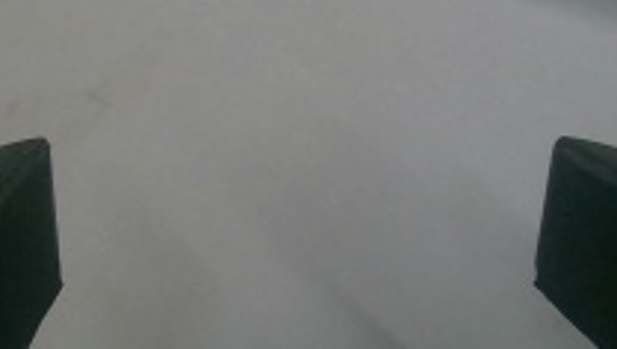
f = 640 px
### How far away from the viewer does pixel (211, 193) sit?
153 millimetres

### Guess how far pixel (364, 323) is from the lens.
135 millimetres

### how far between pixel (364, 323) and pixel (1, 273)
80 millimetres

### Find the distance between pixel (28, 31) and the camera.
188 millimetres

### Depth comparison between pixel (1, 273) and pixel (87, 338): which is farther?
Pixel (87, 338)

### Can you tell how far pixel (432, 16) is from the camera?
190 millimetres

### In this photo, does pixel (90, 294) lie less than 70 millimetres from the point the shot was taken from? (yes/no)
No

